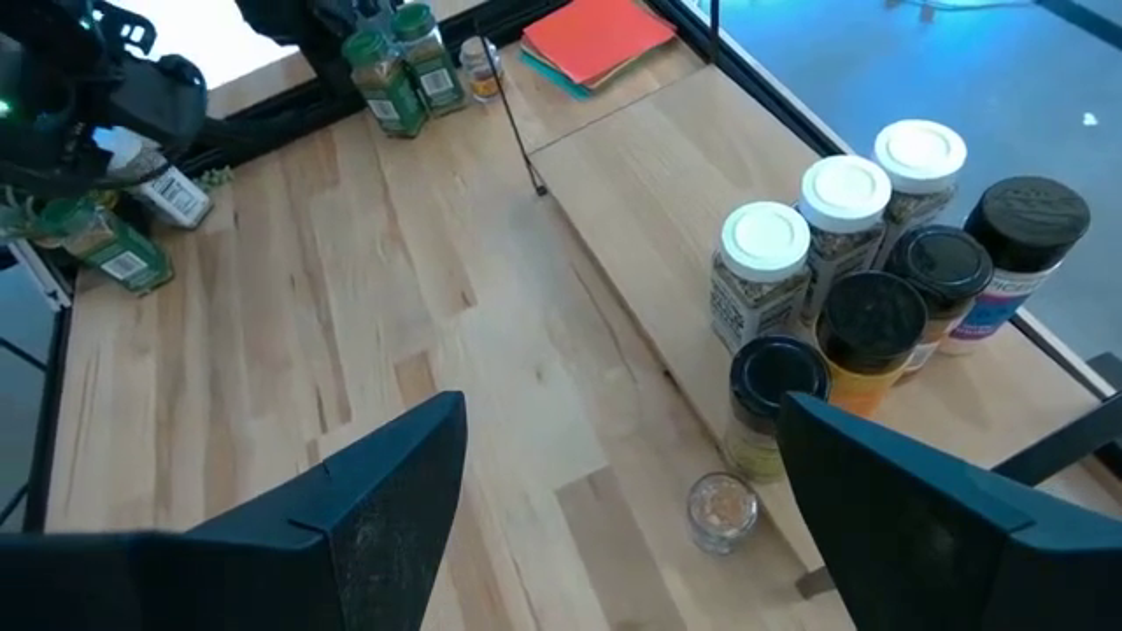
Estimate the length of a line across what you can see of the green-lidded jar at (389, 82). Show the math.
Real span ~ 5.0 cm
Edges: (363, 94), (407, 75)
Apparent span = sqrt((407 - 363)**2 + (94 - 75)**2) = 48 px
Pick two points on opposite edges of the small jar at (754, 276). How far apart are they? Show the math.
Real span ~ 5.1 cm
Edges: (712, 276), (809, 276)
Apparent span = 809 - 712 = 97 px
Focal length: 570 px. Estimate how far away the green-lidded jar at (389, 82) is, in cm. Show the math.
Depth = focal length * real span / apparent span = 570 * 5.0 / 48 = 59.4 cm
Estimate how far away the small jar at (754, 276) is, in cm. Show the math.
Depth = focal length * real span / apparent span = 570 * 5.1 / 97 = 30.0 cm
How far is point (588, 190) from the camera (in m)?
0.479
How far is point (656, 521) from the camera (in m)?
0.379
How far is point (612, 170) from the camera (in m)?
0.485
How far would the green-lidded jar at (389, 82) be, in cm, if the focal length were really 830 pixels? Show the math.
Depth = focal length * real span / apparent span = 830 * 5.0 / 48 = 86.5 cm
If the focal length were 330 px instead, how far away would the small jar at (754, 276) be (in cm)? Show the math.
Depth = focal length * real span / apparent span = 330 * 5.1 / 97 = 17.4 cm
